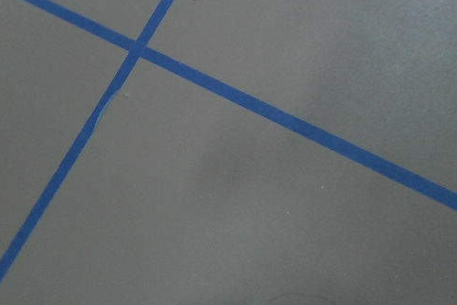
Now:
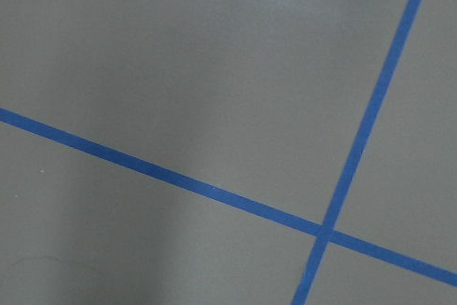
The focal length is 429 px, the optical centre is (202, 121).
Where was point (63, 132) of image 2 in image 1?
[353, 144]
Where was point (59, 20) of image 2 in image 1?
[360, 21]
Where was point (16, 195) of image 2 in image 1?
[285, 211]
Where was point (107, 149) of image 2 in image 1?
[407, 172]
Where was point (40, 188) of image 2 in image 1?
[317, 207]
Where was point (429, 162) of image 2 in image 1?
out of view
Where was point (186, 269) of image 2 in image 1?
out of view
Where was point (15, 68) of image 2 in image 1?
[303, 66]
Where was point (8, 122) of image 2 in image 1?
[288, 124]
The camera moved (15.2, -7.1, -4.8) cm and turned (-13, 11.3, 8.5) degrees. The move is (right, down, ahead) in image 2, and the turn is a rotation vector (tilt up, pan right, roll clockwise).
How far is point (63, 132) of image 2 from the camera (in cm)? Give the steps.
Match in image 1: (353, 144)
Lens distortion: small
With the camera's turn undone = (353, 144) rotated by (13, -11.3, -8.5) degrees = (259, 31)
Disparity in x = 259 - 63 = 196 px
Pixels from centre = 259 - 202 = 57 px
Depth = (focal length * move right - pixels from centre * move ahead) / disparity = (429 * 15.2 - 57 * (-4.8)) / 196 = (6520.8 - (-273.6)) / 196 = 6794.4 / 196 = 34.7 cm
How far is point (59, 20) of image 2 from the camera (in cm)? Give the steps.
Match in image 1: (360, 21)
Lens distortion: small
With the camera's turn undone = (360, 21) rotated by (13, -11.3, -8.5) degrees = (255, -99)
Disparity in x = 255 - 59 = 196 px
Pixels from centre = 255 - 202 = 53 px
Depth = (focal length * move right - pixels from centre * move ahead) / disparity = (429 * 15.2 - 53 * (-4.8)) / 196 = (6520.8 - (-254.4)) / 196 = 6775.2 / 196 = 34.6 cm
